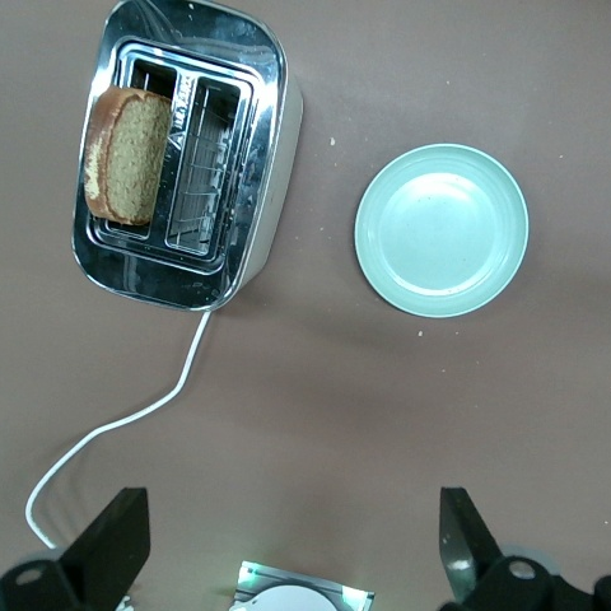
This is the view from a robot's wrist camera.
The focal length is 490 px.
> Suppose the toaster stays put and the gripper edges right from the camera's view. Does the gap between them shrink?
No
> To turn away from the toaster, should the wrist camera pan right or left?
Right
